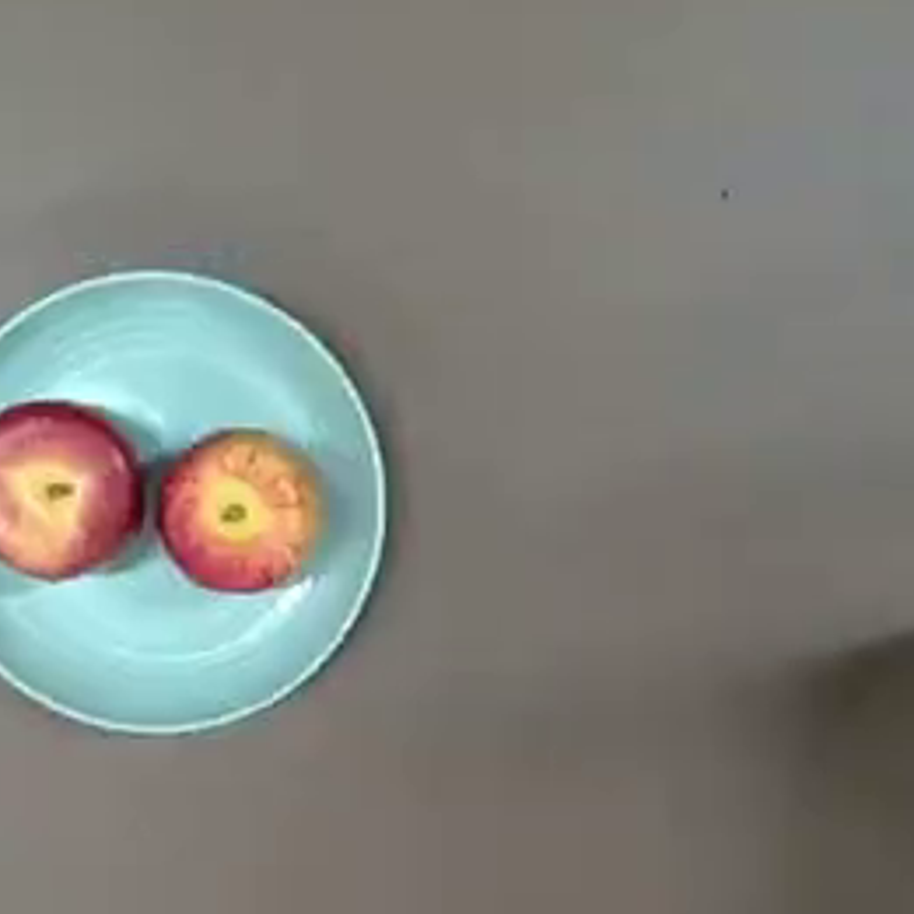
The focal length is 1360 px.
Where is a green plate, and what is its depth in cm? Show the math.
Position in the image: (131, 649)
Opposite edges: (155, 274), (155, 733)
Size in the image = 733 − 274 = 459 px
Physical size ≈ 20.0 cm
Distance = focal length × physical size ÷ size in the image = 1360 × 20.0 ÷ 459 = 59.3 cm
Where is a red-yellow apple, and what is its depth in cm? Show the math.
Position in the image: (54, 474)
Opposite edges: (54, 404), (54, 579)
Size in the image = 579 − 404 = 175 px
Physical size ≈ 6.9 cm
Distance = focal length × physical size ÷ size in the image = 1360 × 6.9 ÷ 175 = 53.6 cm
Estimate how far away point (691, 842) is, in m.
0.645
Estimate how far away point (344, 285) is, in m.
0.607
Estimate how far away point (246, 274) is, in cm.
60.4
